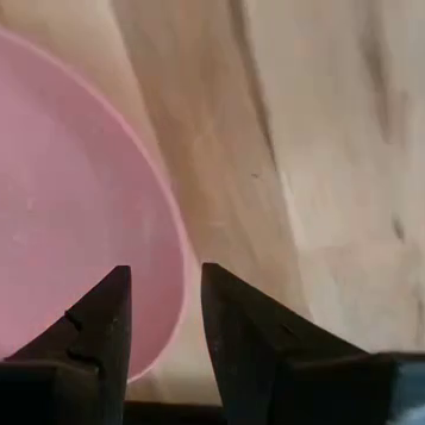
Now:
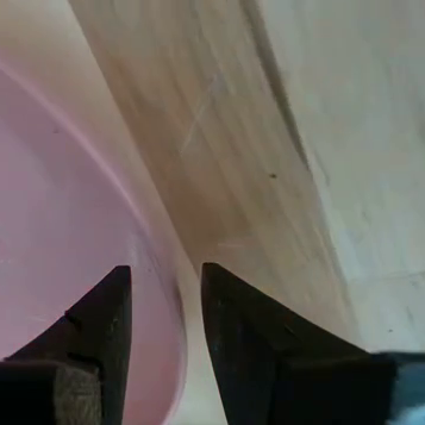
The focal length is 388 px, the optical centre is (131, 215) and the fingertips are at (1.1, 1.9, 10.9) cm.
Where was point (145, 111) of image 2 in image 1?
[171, 124]
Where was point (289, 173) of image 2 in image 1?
[266, 174]
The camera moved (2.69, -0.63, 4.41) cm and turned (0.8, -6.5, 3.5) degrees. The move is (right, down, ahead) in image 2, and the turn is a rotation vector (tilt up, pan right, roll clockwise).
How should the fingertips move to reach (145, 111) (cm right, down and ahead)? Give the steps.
Same point in image 1: (171, 124)
Lens distortion: small
With the camera's turn undone = (171, 124) rotated by (-0.8, 6.5, -3.5) degrees = (210, 124)
Disparity in x = 210 - 145 = 65 px
Pixels from centre = 210 - 131 = 79 px
Depth = (focal length * move right - pixels from centre * move ahead) / disparity = (388 * 2.69 - 79 * 4.41) / 65 = (1043.72 - 348.39) / 65 = 695.33 / 65 = 10.7 cm
Right of the camera = (x - centre x) * depth / focal length = (145 - 131) * 10.7 / 388 = 0.4 cm
Down from the camera = (y - centre y) * depth / focal length = (111 - 215) * 10.7 / 388 = -2.9 cm
Offset = (right, down, depth) - fingertips = (0.4, -2.9, 10.7) - (1.1, 1.9, 10.9) = (-0.7, -4.8, -0.2) cm
Would the fingertips close on that exact spot? no
